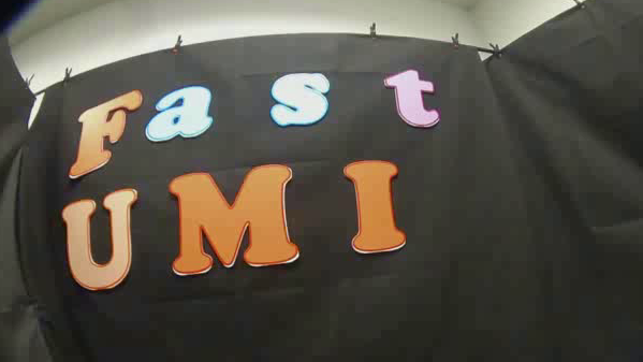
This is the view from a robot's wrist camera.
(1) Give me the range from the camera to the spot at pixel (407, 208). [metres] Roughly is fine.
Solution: It's about 1.17 metres away.
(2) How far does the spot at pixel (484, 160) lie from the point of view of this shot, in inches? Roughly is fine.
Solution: Looks like 51 inches.
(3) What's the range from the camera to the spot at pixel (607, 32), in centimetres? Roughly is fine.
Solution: Looks like 97 centimetres.
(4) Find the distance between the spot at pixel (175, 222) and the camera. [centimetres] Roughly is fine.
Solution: 104 centimetres.
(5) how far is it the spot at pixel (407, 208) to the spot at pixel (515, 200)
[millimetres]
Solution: Looks like 453 millimetres.
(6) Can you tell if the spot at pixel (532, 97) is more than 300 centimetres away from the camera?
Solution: no
